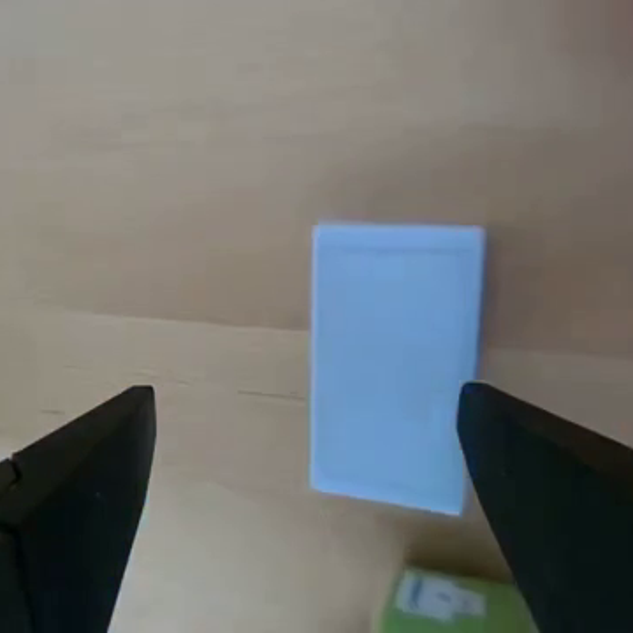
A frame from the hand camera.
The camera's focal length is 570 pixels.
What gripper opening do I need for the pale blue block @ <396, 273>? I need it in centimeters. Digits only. 3.3
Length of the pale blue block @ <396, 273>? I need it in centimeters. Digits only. 5.9
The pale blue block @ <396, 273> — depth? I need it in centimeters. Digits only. 11.4
